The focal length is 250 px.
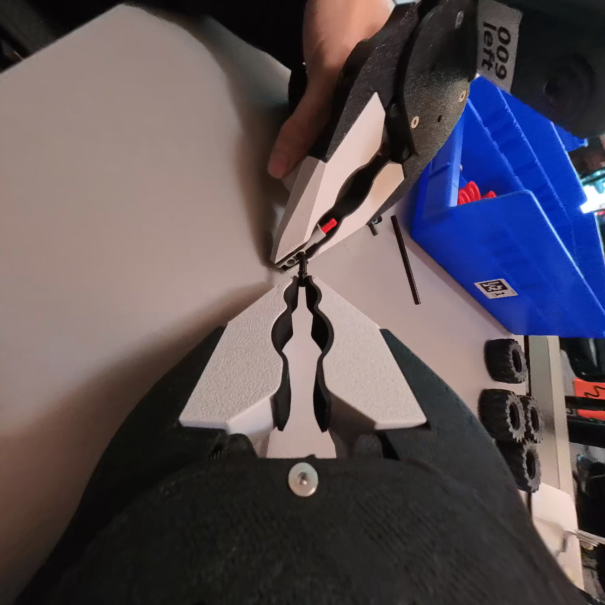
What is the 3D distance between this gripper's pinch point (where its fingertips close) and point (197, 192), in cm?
8.3

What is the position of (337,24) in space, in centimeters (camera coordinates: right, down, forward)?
(1.8, -14.6, 13.4)

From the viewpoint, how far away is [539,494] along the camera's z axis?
331mm

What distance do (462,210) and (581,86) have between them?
125 millimetres

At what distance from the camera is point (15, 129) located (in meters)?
0.11

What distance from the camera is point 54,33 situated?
15.9 cm

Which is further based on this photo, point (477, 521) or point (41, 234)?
point (41, 234)

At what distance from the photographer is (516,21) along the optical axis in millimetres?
111

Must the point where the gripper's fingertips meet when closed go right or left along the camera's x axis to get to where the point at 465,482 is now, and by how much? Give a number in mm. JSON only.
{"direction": "right", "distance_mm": 34}

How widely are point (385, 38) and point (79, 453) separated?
22.3 centimetres

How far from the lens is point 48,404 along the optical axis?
104 millimetres

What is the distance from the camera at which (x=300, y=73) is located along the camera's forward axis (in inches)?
7.15

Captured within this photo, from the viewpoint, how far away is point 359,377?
0.07 m

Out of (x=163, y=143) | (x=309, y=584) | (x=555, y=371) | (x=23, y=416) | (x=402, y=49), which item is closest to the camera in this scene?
(x=309, y=584)

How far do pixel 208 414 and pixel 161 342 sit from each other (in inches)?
3.18

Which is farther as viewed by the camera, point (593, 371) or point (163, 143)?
point (593, 371)

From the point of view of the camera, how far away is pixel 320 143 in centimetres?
13.3

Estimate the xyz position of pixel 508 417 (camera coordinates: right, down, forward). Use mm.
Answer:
(221, 124, 273)

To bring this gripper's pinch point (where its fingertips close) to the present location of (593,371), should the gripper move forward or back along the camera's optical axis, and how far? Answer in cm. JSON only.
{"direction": "forward", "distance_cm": 149.0}

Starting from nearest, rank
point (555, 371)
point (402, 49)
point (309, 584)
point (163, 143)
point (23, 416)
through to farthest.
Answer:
point (309, 584)
point (23, 416)
point (402, 49)
point (163, 143)
point (555, 371)

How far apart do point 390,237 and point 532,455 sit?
0.30 m

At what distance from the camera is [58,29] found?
16.0cm

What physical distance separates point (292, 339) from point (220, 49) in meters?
0.21

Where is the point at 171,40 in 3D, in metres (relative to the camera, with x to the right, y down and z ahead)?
(-0.084, -0.169, 0.164)

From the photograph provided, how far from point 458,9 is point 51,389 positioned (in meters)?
0.25

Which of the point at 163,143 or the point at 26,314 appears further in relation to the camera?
the point at 163,143

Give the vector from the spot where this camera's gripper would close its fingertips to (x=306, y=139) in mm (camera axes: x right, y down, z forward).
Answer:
(2, -84, 0)
